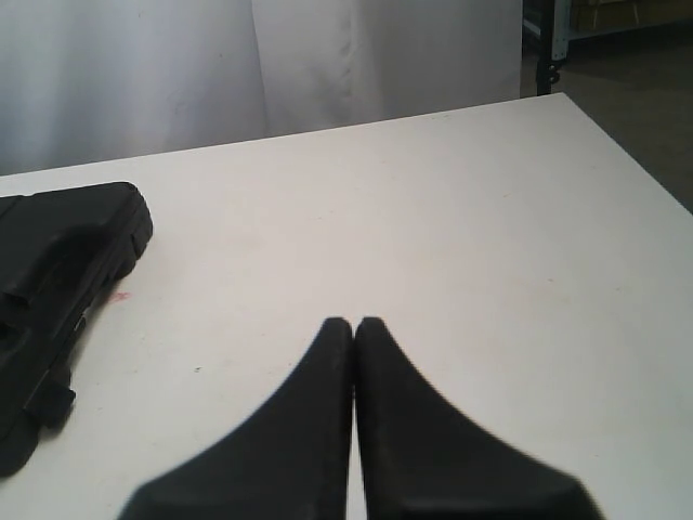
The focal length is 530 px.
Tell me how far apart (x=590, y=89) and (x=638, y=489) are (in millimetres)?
2434

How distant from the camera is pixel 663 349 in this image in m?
0.332

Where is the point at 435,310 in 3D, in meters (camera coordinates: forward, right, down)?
(0.387, 0.066, 0.052)

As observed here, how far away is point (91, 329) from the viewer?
0.422 m

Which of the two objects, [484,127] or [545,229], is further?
[484,127]

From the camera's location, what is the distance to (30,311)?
388mm

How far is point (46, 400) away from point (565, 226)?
15.82 inches

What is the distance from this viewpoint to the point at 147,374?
374mm

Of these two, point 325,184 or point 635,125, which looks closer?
point 325,184

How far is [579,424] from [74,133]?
0.815 m

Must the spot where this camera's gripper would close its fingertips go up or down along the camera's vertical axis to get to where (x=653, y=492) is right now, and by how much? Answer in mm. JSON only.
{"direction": "down", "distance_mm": 90}

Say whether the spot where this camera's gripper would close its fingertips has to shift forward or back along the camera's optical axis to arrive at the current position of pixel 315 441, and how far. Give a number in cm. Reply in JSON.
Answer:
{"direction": "back", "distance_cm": 5.2}

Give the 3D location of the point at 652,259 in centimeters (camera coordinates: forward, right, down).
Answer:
(40.1, 22.8, 1.5)

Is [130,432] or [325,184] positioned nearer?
[130,432]

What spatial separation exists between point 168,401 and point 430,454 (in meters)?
0.324

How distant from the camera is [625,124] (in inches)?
81.05

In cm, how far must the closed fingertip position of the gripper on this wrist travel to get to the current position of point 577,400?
24.0

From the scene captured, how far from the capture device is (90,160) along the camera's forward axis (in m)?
0.859

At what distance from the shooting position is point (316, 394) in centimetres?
8.3

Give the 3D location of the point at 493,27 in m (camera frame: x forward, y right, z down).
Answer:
(0.780, 0.215, -0.306)

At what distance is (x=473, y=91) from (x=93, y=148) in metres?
0.600

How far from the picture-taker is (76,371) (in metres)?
0.386

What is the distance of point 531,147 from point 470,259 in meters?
0.205

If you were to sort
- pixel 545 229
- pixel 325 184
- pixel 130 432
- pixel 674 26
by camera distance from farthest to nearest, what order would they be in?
pixel 674 26
pixel 325 184
pixel 545 229
pixel 130 432

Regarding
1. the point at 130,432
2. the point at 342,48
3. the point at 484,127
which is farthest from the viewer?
the point at 342,48

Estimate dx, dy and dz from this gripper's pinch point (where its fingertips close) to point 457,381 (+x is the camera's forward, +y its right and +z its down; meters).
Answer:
(0.212, 0.068, 0.055)

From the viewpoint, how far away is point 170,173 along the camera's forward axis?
64.1 centimetres
